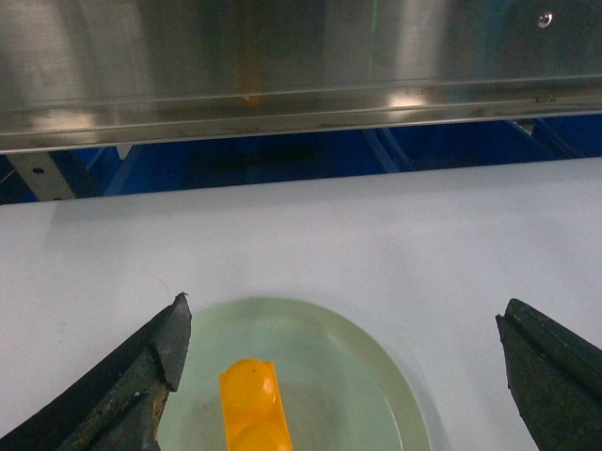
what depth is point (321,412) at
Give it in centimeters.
Roughly 22.7 centimeters

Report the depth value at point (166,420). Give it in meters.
Roughly 0.220 meters

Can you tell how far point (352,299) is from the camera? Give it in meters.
Roughly 0.288 meters

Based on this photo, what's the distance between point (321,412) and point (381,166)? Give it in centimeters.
Roughly 37.3 centimeters

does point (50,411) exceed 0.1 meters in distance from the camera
No

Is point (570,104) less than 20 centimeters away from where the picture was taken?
No

